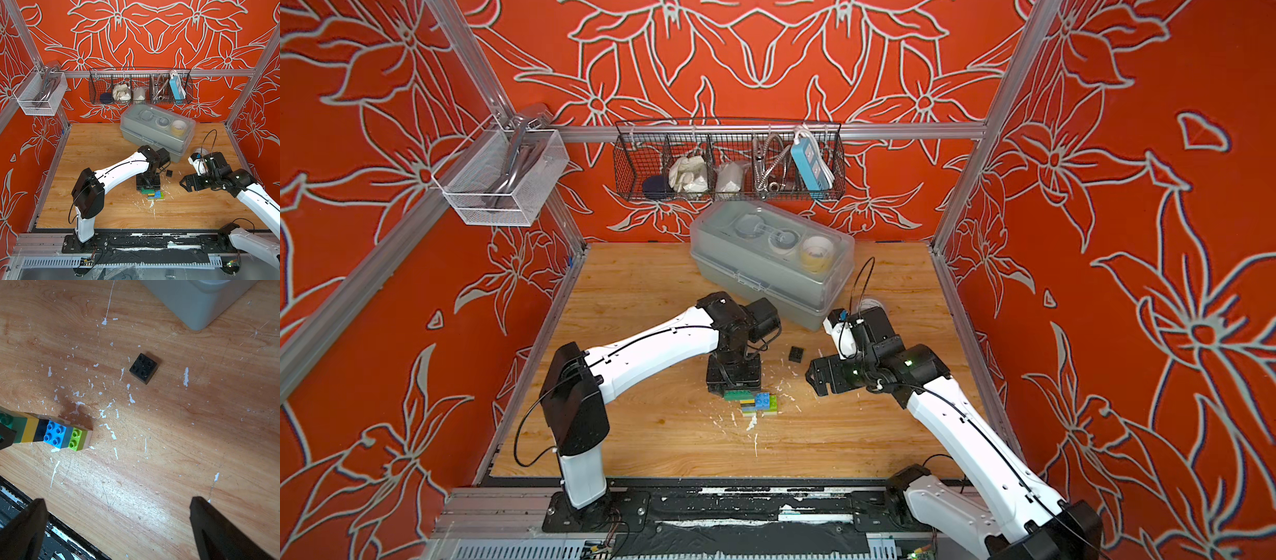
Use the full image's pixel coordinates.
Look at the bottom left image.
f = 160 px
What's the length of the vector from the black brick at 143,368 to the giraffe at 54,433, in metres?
0.16 m or so.

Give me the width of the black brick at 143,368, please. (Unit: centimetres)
The black brick at 143,368: about 3 cm.

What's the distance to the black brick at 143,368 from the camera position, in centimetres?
I'd estimate 24 cm.

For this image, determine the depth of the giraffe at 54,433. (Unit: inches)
Depth: 9 in.

